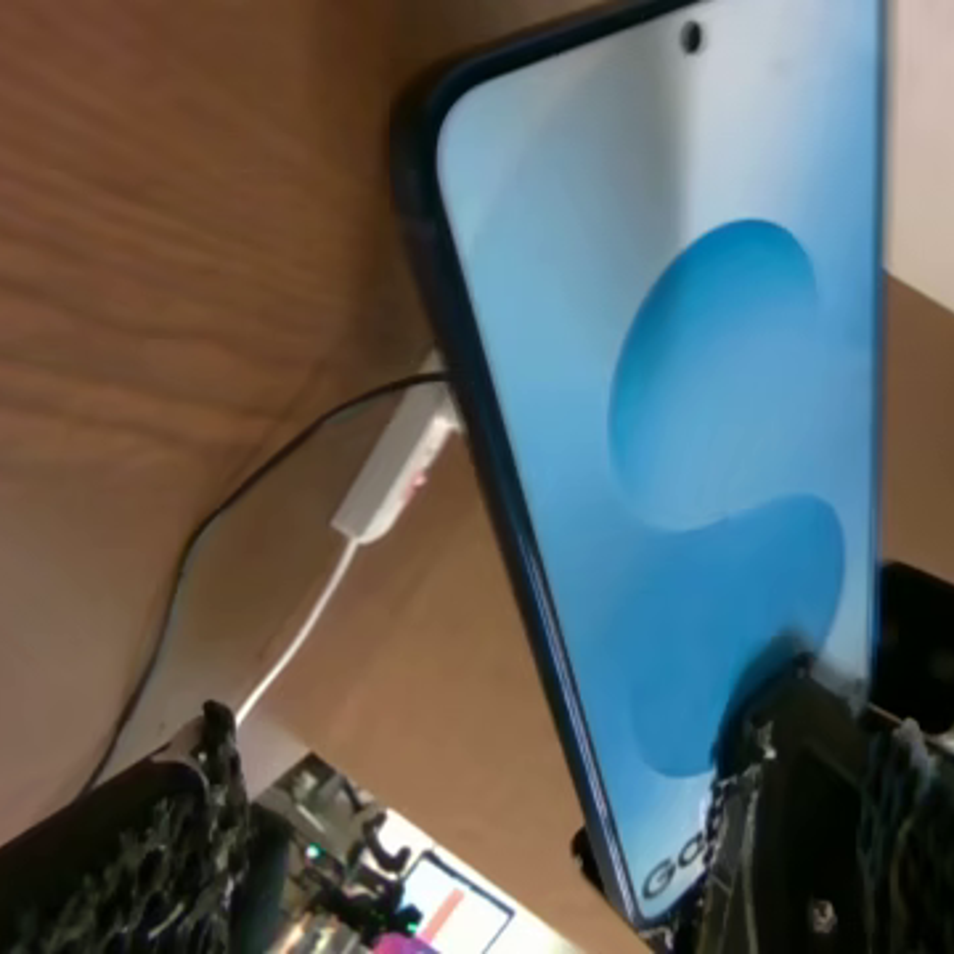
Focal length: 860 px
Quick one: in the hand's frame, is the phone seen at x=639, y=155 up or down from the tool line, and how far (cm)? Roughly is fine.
6 centimetres up.
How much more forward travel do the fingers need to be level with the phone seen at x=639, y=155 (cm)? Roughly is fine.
3 centimetres forward.
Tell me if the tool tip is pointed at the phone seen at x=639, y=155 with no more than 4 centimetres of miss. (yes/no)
no
